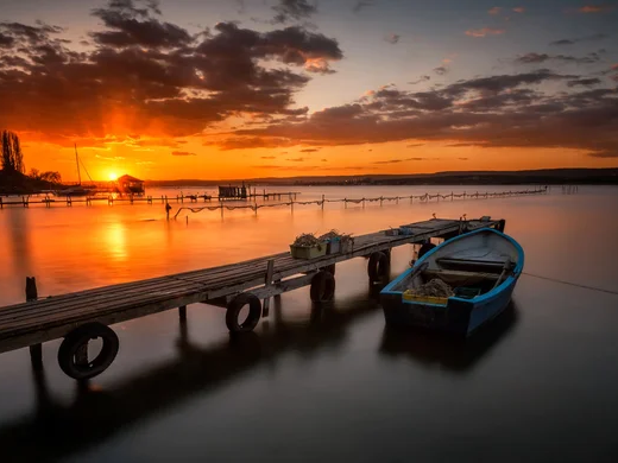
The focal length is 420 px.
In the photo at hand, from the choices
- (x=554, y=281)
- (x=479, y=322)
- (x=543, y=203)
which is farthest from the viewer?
(x=543, y=203)

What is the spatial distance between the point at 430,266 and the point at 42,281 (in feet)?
53.1

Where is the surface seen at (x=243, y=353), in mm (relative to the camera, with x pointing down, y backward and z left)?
(2923, -10114, 1584)

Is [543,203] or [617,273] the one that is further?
[543,203]

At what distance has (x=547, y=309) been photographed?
14.4 m

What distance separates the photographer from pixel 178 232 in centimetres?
3641

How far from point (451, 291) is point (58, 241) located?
96.7 ft

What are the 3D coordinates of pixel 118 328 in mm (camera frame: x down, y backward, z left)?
(2697, -11634, 5304)

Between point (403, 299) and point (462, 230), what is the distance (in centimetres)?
1475

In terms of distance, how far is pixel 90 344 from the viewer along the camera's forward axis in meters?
10.0

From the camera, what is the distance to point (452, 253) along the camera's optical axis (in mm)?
17169

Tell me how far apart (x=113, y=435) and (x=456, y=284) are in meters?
10.6

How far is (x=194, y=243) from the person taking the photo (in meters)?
29.8

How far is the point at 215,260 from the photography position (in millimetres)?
23408

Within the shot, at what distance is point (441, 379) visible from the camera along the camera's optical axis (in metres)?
9.05

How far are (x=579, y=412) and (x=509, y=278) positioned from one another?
514 cm

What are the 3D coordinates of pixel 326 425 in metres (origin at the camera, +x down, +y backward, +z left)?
(3.32, -7.25, -0.29)

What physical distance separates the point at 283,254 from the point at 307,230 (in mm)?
25708

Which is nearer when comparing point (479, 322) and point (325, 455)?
point (325, 455)

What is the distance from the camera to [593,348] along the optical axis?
1088 cm

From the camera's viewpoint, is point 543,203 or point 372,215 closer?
point 372,215

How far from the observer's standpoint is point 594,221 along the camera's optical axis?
1823 inches

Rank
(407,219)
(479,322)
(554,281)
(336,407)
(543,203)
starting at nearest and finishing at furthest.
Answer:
1. (336,407)
2. (479,322)
3. (554,281)
4. (407,219)
5. (543,203)
